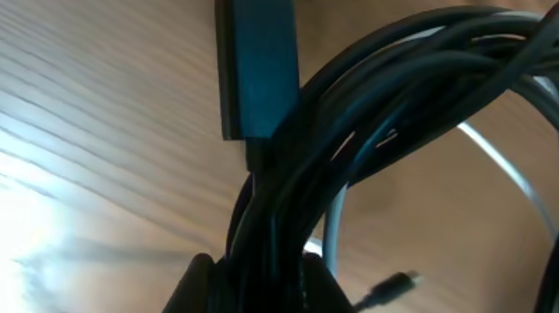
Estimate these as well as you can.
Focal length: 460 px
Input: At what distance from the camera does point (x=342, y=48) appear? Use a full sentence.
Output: In this image, the depth of point (x=342, y=48) is roughly 23cm.
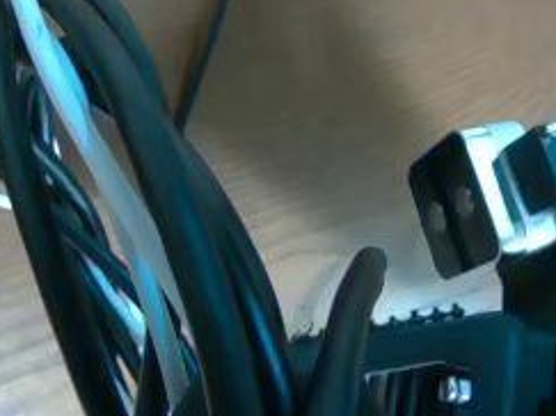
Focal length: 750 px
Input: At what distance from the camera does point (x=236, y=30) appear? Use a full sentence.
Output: In this image, the depth of point (x=236, y=30) is roughly 35cm.
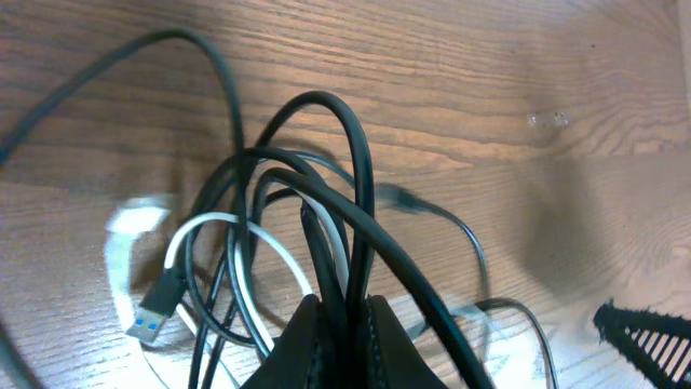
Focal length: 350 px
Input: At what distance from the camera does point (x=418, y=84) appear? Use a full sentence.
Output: In this image, the depth of point (x=418, y=84) is roughly 29cm.
